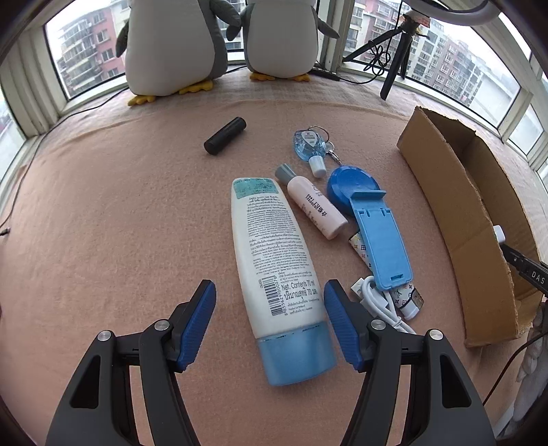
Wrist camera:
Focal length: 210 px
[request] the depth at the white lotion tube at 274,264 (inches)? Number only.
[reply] 4.4
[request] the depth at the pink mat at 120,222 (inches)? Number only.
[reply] 6.0
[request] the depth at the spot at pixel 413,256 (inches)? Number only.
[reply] 5.9
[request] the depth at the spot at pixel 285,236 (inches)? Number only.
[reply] 4.9
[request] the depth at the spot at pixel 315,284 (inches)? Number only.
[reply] 4.5
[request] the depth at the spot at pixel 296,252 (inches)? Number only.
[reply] 4.7
